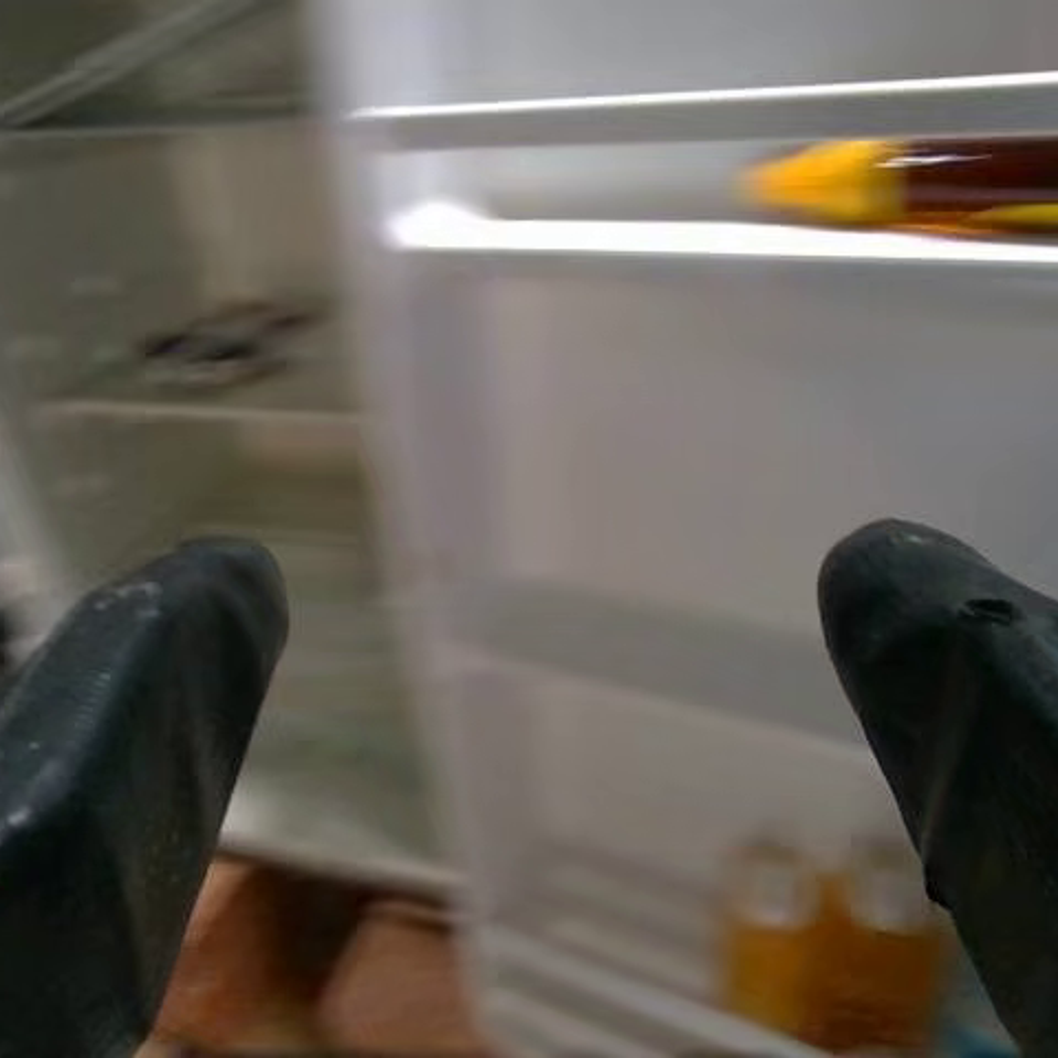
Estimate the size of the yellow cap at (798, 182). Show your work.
Physical span ≈ 5.2 cm
Endpoints: (741, 182), (900, 182)
Apparent span = 900 - 741 = 159 px
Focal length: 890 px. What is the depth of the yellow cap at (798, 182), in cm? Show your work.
Distance from the camera = focal length * physical span / apparent span = 890 * 5.2 / 159 = 29.1 cm
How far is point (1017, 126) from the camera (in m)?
0.25
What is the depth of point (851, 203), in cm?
28.9
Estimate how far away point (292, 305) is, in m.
0.78
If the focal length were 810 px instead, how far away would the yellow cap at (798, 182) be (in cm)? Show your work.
Distance from the camera = focal length * physical span / apparent span = 810 * 5.2 / 159 = 26.5 cm
